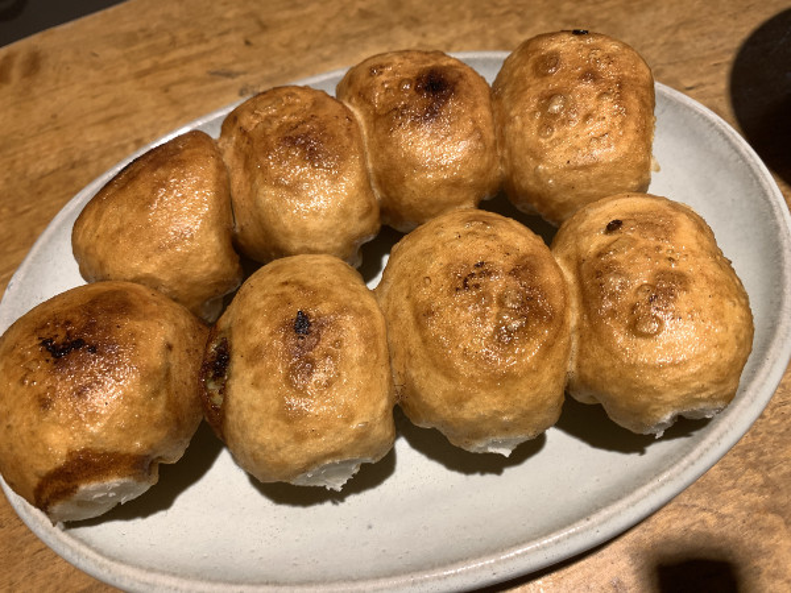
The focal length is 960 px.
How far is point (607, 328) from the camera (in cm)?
22.5
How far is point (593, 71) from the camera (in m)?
0.250
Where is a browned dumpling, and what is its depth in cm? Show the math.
Position in the image: (476, 328)
Edge pixels: (455, 212), (500, 452)
Size in the image = √((500 − 455)² + (452 − 212)²) = 244 px
Actual size ≈ 5.8 cm
Depth = focal length × actual size / size in the image = 960 × 5.8 / 244 = 22.8 cm
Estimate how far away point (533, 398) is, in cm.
22.7
